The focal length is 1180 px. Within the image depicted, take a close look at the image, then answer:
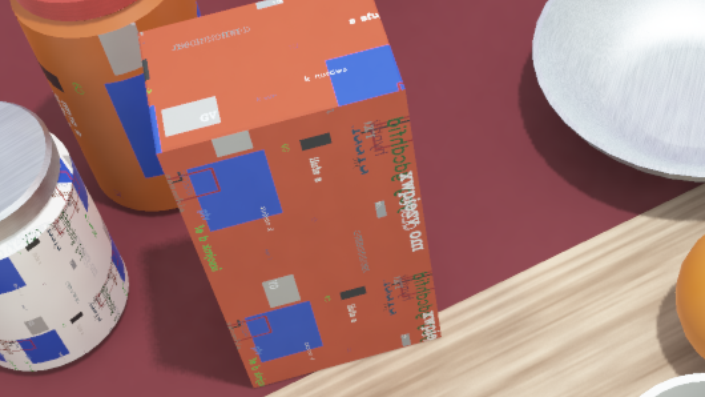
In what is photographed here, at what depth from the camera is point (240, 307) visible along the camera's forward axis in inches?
19.54

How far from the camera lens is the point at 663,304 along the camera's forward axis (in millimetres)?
548

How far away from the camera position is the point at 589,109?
0.608 meters

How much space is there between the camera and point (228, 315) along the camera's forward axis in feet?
1.637

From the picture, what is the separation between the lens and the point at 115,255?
1.872 feet

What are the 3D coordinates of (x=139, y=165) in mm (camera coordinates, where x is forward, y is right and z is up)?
(584, -105, 16)

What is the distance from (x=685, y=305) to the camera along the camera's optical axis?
499 mm

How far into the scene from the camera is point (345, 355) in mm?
545

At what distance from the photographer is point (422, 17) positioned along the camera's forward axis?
681mm

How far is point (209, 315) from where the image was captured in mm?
578

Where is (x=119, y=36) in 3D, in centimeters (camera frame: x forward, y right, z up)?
(51.5, -10.2, 7.1)
